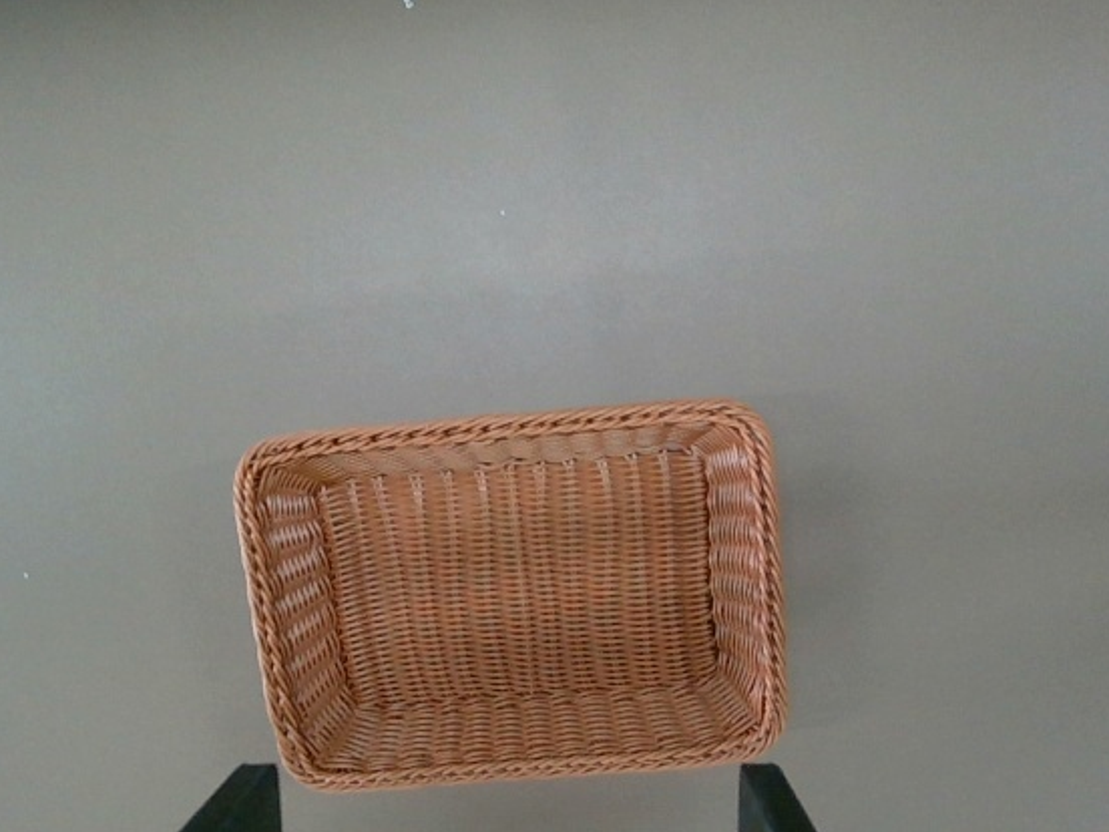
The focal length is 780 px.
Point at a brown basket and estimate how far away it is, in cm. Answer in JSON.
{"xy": [495, 597], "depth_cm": 56.5}
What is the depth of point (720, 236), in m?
0.53
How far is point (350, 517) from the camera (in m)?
0.56
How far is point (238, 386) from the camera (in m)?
0.55
